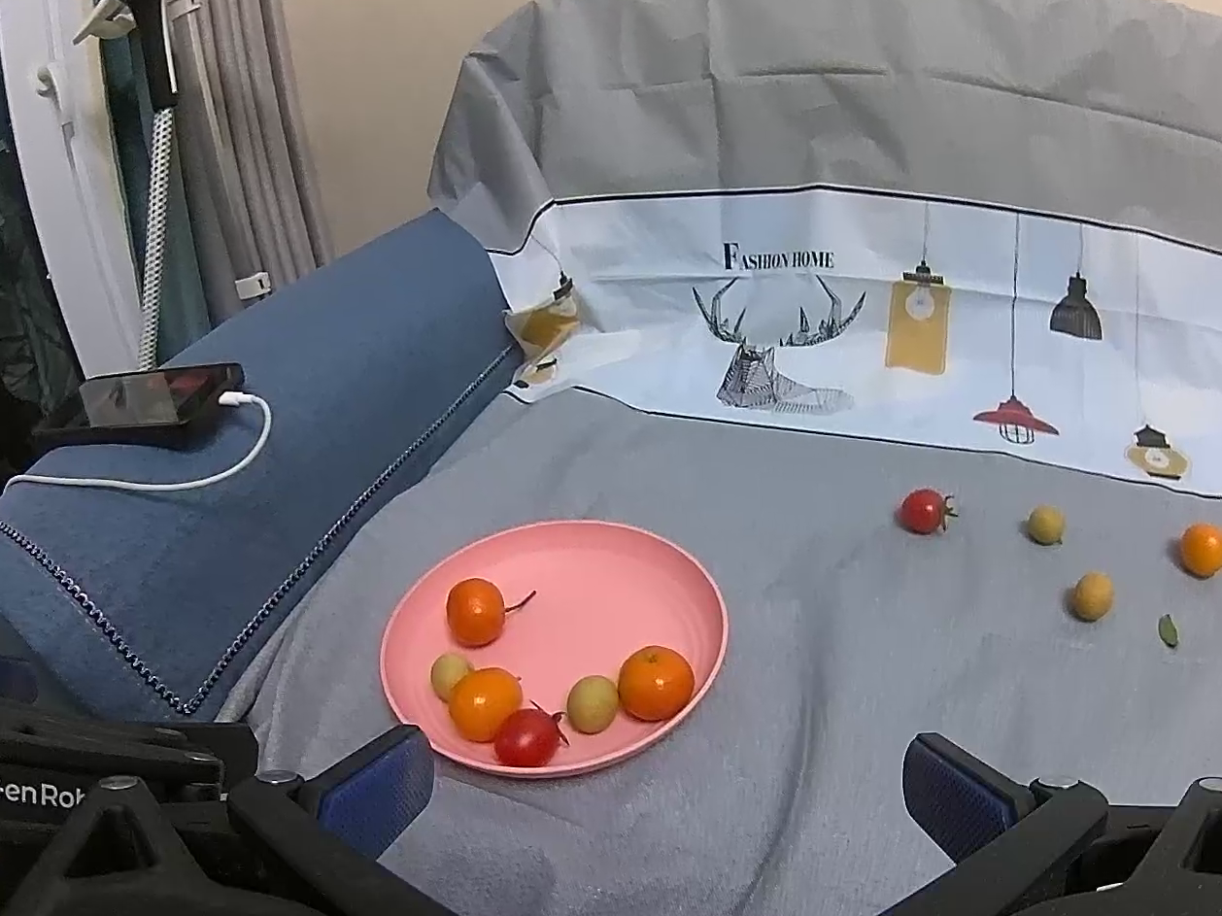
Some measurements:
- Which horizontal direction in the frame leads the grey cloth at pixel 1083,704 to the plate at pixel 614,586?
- left
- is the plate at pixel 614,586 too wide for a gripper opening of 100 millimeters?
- yes
